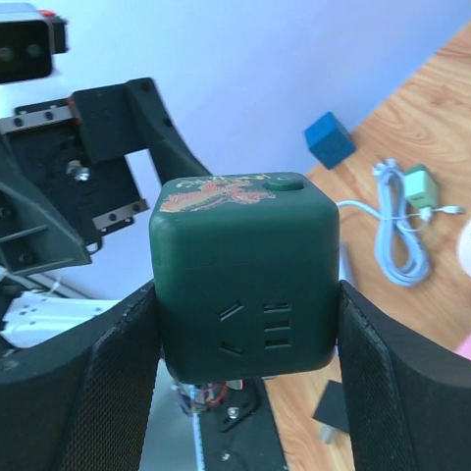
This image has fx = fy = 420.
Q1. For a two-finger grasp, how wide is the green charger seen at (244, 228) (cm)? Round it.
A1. 5 cm.

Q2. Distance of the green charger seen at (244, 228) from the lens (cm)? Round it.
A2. 12 cm.

